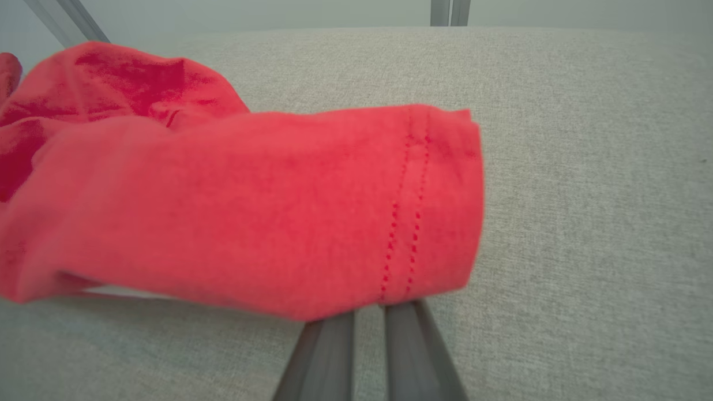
Q: 10 centimetres: is the surface at 484,67 farther than that from the camera? True or false?
A: true
Q: The surface at 571,37 and the surface at 623,98: which is further from the camera? Use a full sentence.
A: Of the surface at 571,37 and the surface at 623,98, the camera is farther from the surface at 571,37.
Q: What is the distance between the camera and the surface at 382,98? (Unit: centimeters) Use a full sentence.
A: The photo places the surface at 382,98 at a depth of 22.7 centimetres.
Q: How far does the camera sit from the surface at 283,97? (Unit: centimeters) Use a full sentence.
A: From where the picture was taken, the surface at 283,97 is about 24.8 centimetres away.
Q: I need to know: is the surface at 350,96 over 60 centimetres from the camera? True or false?
A: false
